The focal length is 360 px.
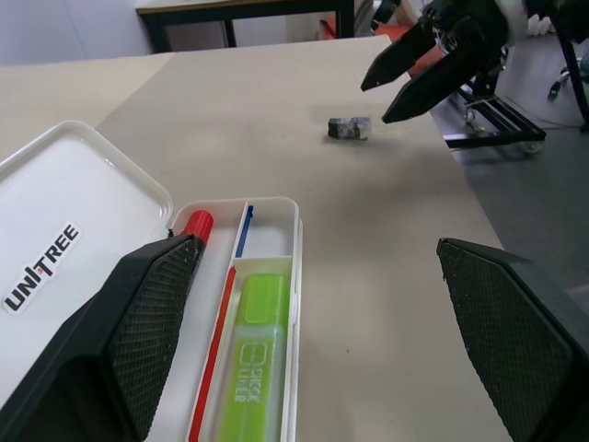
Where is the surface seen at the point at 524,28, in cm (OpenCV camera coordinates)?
(14.6, -12.4, 22.7)

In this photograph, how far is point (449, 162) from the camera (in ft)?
0.993

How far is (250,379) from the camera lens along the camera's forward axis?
0.511 feet

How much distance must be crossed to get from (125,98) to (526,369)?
52.7 cm

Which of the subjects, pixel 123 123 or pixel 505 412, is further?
pixel 123 123

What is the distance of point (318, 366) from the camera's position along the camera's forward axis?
171mm

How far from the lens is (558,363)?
5.8 cm

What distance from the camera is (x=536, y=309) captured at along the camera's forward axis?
6.3 cm

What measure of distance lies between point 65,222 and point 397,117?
0.735 feet

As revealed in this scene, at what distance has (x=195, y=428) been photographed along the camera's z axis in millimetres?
149

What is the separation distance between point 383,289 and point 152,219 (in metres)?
0.149

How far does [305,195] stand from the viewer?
278mm

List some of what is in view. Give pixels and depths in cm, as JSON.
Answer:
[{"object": "highlighter", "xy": [253, 358], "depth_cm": 16.3}]

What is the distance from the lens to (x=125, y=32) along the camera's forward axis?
87.4 cm

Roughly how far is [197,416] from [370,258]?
0.418 ft

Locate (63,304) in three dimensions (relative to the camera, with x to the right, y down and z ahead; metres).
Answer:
(-0.104, 0.037, 0.161)

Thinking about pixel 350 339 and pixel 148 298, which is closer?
pixel 148 298
